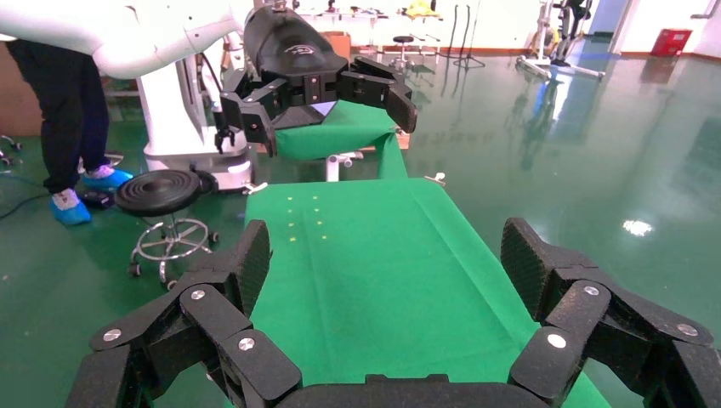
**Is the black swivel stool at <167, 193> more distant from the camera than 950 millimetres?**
Yep

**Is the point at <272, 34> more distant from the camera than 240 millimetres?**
Yep

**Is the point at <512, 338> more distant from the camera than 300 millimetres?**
Yep

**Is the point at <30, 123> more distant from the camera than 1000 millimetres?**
Yep

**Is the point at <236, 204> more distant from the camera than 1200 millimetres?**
Yep

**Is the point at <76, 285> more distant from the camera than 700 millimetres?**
Yep

